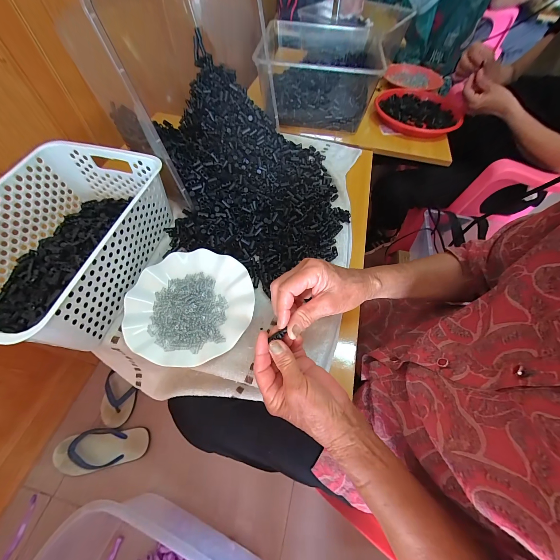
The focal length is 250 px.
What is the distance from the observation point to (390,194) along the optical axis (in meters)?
0.831

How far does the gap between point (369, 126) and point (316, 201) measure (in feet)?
1.251

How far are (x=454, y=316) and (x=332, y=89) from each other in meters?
0.700

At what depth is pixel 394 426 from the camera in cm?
33.1

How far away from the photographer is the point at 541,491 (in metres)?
0.172

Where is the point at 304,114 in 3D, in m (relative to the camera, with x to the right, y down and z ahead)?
(0.063, -0.430, 0.637)

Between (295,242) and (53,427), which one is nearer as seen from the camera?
(295,242)

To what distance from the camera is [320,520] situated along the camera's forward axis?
67.0 cm

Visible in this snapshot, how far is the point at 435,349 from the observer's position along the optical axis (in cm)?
29.8

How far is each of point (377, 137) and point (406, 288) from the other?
523mm

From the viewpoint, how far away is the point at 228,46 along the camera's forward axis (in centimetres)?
73.1

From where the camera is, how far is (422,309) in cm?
41.9

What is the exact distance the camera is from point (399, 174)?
0.804m

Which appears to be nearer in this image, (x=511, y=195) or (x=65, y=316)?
(x=65, y=316)

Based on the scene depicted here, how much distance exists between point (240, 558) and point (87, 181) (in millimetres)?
882

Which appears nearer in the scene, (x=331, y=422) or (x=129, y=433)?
(x=331, y=422)

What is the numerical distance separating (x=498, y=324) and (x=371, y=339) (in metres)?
0.203

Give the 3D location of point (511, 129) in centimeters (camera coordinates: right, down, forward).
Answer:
(61.4, -39.9, 65.1)

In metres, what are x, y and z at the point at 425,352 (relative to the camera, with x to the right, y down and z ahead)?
(0.178, 0.088, 0.300)

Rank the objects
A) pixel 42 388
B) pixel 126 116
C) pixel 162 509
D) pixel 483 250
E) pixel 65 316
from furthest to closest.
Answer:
pixel 42 388, pixel 162 509, pixel 126 116, pixel 483 250, pixel 65 316

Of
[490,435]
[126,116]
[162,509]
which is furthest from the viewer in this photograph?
[162,509]

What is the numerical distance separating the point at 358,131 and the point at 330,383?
66.1cm

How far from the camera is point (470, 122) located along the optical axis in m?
0.669
